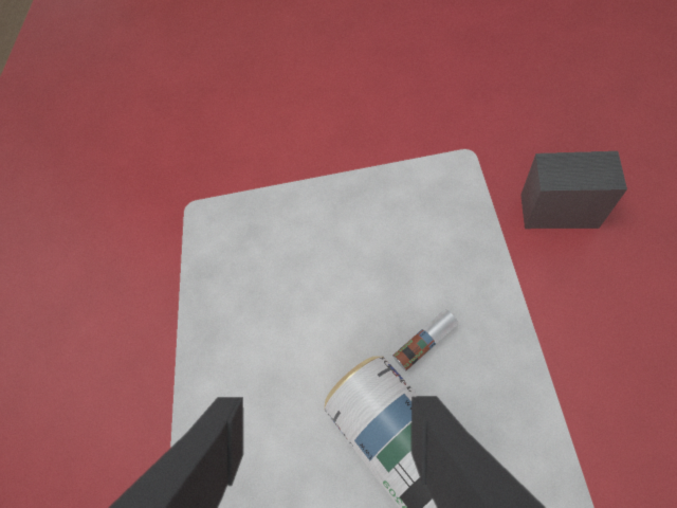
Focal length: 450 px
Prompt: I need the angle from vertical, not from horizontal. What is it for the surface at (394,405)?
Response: 71°.

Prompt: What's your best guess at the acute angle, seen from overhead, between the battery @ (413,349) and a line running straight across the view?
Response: 39°.

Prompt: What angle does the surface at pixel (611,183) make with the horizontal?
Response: 1°.

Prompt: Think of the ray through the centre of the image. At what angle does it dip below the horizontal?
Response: 62°.

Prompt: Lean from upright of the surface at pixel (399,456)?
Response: 73°.

